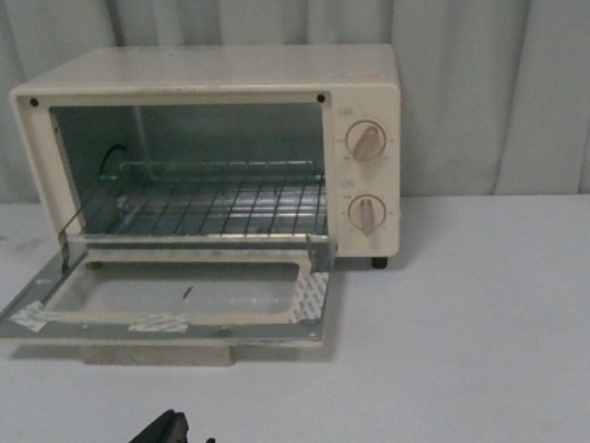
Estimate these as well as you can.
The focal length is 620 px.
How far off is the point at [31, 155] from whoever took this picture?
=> around 61.1 centimeters
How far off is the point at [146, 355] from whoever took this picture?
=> around 53.5 centimeters
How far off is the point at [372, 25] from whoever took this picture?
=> around 71.5 centimeters
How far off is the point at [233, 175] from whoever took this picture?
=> around 78.6 centimeters
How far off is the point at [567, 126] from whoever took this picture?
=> around 73.2 centimeters
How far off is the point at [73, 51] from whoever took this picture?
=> around 75.2 centimeters
